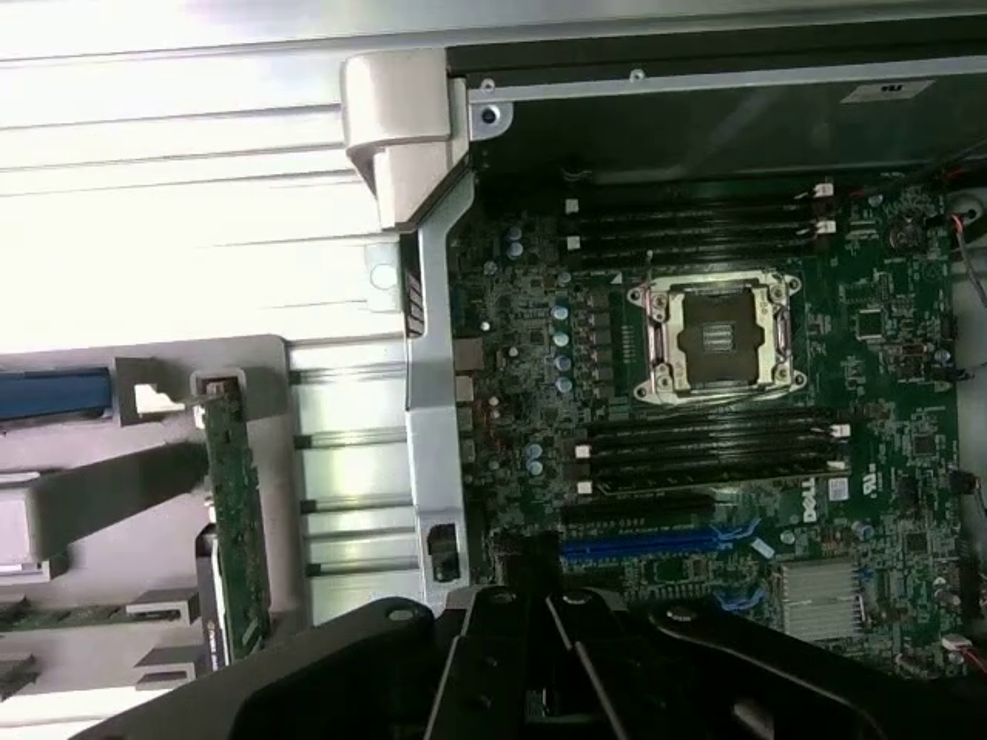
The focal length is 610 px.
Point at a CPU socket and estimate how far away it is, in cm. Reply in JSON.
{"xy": [717, 324], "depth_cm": 35.0}
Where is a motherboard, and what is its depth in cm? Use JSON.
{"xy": [707, 370], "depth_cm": 35.0}
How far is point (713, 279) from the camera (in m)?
0.350
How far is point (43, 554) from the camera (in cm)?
22.9
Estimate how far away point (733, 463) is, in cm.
35.4
